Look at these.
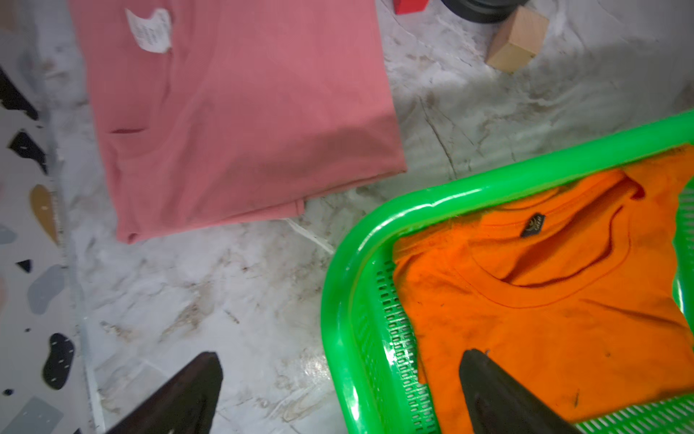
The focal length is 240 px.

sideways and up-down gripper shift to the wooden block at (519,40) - right by 6 in, up by 5 in
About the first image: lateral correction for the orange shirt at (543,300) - right by 7 in
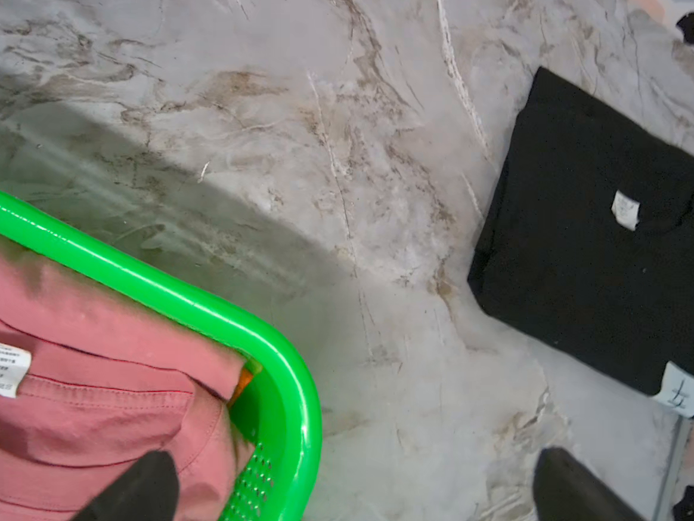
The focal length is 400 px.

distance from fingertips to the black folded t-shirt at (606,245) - 14 in
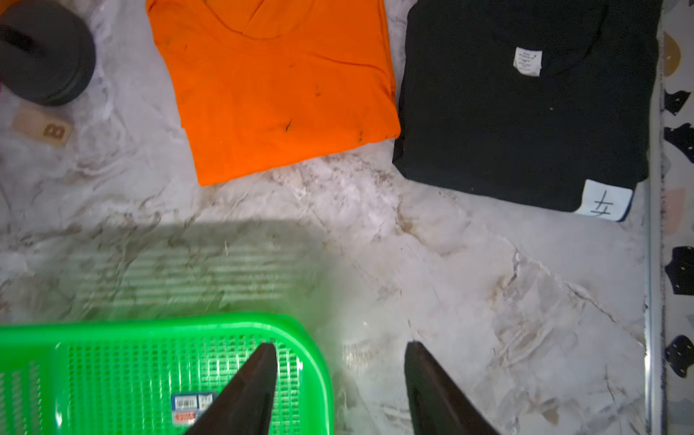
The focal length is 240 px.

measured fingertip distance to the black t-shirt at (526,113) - 12 in
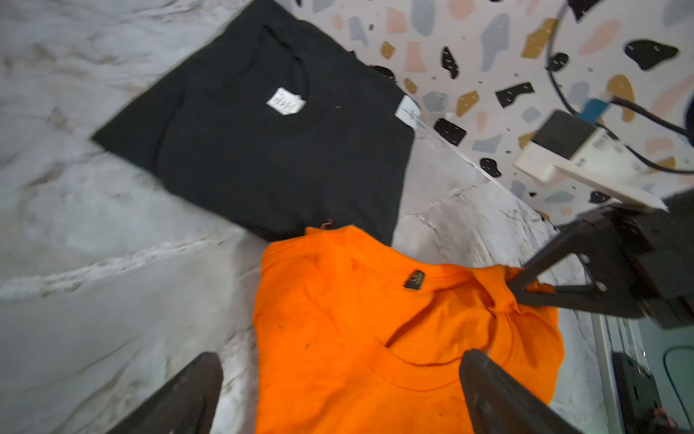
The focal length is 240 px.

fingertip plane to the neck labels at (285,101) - 8 in
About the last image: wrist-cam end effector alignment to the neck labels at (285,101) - left by 2 in, up by 3 in
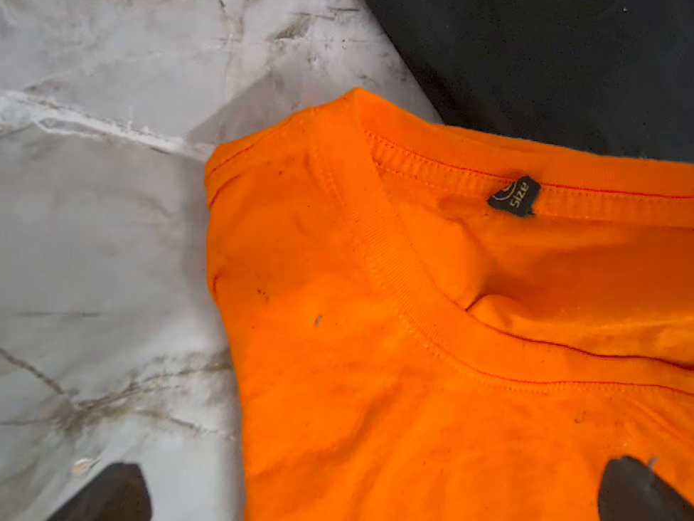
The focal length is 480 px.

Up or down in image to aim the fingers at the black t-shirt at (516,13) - up
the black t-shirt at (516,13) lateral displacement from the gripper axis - right by 3 in
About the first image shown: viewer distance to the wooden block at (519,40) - 8 in
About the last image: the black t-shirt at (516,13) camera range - 10 in
